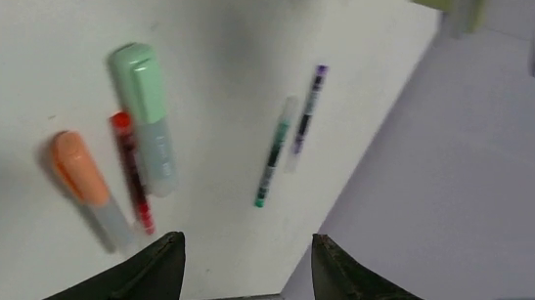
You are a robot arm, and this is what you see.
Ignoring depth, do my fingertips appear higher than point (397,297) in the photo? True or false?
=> true
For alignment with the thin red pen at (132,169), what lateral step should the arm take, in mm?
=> 83 millimeters to the left
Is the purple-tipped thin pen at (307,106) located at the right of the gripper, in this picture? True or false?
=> true
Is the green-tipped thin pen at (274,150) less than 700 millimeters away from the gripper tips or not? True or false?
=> true
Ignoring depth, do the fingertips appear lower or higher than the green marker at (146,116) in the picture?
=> lower
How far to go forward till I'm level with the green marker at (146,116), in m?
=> 0.107 meters
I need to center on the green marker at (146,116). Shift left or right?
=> left
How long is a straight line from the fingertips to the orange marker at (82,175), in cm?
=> 11.6 centimeters
